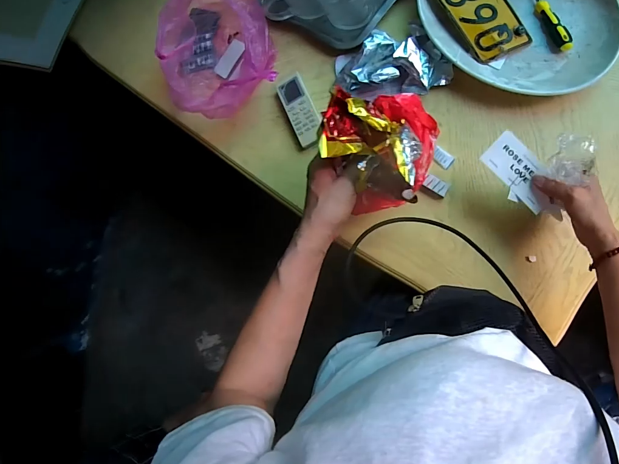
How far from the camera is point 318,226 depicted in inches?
15.07

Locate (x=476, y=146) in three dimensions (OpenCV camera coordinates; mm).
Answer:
(230, -127, 483)

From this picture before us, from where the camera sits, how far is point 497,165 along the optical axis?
401 mm

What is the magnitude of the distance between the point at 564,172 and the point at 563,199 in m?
0.032

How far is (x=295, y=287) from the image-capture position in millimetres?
386

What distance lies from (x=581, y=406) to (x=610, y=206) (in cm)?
37.1

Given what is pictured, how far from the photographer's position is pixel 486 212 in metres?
0.485

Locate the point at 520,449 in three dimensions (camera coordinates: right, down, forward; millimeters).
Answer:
(122, 130, 170)

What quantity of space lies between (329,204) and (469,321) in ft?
0.613

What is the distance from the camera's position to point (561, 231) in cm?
44.3

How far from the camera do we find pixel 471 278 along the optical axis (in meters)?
0.497

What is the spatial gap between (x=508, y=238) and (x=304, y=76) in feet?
1.342

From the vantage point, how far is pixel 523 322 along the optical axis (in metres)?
0.329

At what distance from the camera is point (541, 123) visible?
44.3 centimetres

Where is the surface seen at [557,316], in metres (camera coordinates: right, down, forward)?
(0.358, 0.117, 0.448)

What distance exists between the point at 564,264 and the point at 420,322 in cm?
26.2

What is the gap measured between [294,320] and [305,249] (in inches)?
3.07

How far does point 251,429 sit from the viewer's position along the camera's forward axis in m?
0.217
